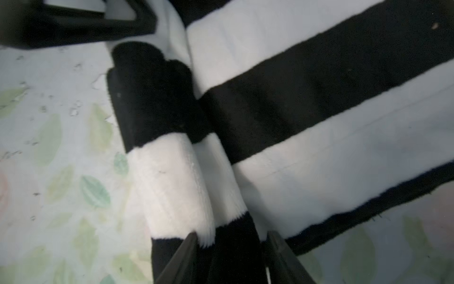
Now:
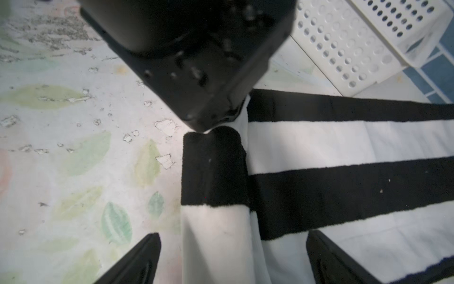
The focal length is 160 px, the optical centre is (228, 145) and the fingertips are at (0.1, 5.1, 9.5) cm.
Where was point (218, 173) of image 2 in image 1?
[131, 106]
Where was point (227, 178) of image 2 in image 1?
[141, 107]
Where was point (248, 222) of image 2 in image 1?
[186, 150]
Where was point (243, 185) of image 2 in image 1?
[165, 108]
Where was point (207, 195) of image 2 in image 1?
[132, 136]
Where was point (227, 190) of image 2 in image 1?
[145, 122]
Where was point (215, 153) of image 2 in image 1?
[119, 82]
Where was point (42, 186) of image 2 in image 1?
[29, 180]
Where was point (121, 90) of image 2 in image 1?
[50, 66]
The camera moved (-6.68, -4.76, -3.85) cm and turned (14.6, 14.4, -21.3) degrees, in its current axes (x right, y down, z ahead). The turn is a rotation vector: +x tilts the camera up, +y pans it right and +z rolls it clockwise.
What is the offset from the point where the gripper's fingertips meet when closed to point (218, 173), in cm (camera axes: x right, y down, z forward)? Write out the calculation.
In image 1: (131, 106)
Lens distortion: small
Corrected for the turn = (131, 106) rotated by (-14.6, -14.4, 21.3) degrees = (92, 99)
Disparity in x = 92 - 218 = -126 px
Pixels from centre = 92 - 228 = -136 px
Depth = (focal length · move right - pixels from centre · move ahead) / disparity = (160 · (-6.68) - (-136) · (-3.85)) / (-126) = (-1068.8 - 523.6) / (-126) = -1592.4 / (-126) = 12.6 cm
Right of the camera = (x - centre x) · depth / focal length = (218 - 228) · 12.6 / 160 = -0.8 cm
Down from the camera = (y - centre y) · depth / focal length = (173 - 145) · 12.6 / 160 = 2.2 cm
From the fingertips = (right, down, depth) - fingertips = (-0.8, 2.2, 12.6) - (0.1, 5.1, 9.5) = (-0.9, -2.9, 3.1) cm
If I closed now, would that point be between the fingertips? no
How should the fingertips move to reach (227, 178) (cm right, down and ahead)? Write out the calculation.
In image 1: (141, 107)
Lens distortion: small
Corrected for the turn = (141, 107) rotated by (-14.6, -14.4, 21.3) degrees = (104, 105)
Disparity in x = 104 - 227 = -123 px
Pixels from centre = 104 - 228 = -124 px
Depth = (focal length · move right - pixels from centre · move ahead) / disparity = (160 · (-6.68) - (-124) · (-3.85)) / (-123) = (-1068.8 - 477.4) / (-123) = -1546.2 / (-123) = 12.6 cm
Right of the camera ≈ -0.1 cm
Down from the camera ≈ 2.4 cm
From the fingertips = (right, down, depth) - fingertips = (-0.1, 2.4, 12.6) - (0.1, 5.1, 9.5) = (-0.2, -2.7, 3.1) cm
If I closed now, would that point be between the fingertips? no
